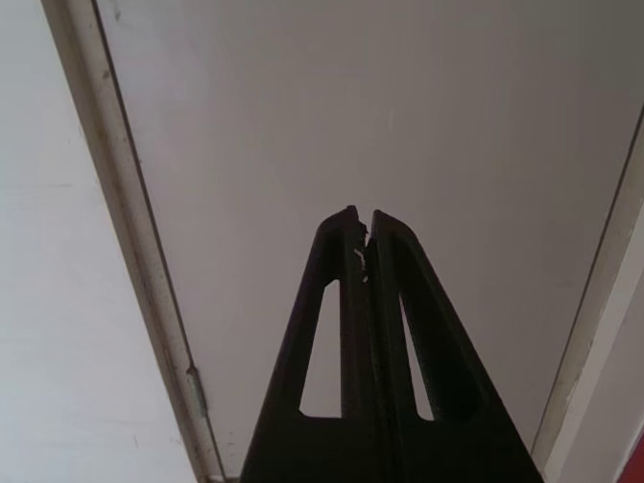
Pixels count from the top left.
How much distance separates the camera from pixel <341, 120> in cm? 61.7
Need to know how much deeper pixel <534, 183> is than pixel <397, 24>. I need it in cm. 11.0
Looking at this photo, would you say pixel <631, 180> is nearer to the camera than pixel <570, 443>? yep
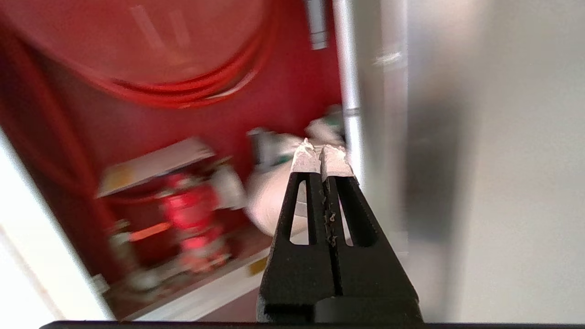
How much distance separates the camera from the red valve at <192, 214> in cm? 60.3
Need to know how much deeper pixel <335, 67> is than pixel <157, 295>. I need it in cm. 11.6
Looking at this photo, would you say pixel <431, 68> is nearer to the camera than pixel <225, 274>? yep
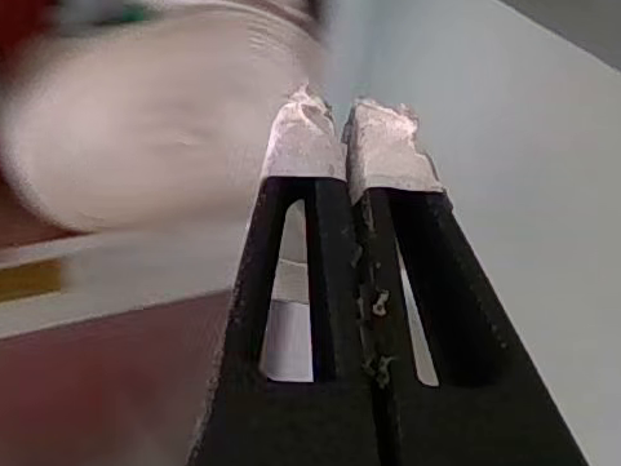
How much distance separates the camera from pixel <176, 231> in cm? 73.4
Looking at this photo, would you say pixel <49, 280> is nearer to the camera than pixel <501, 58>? nope
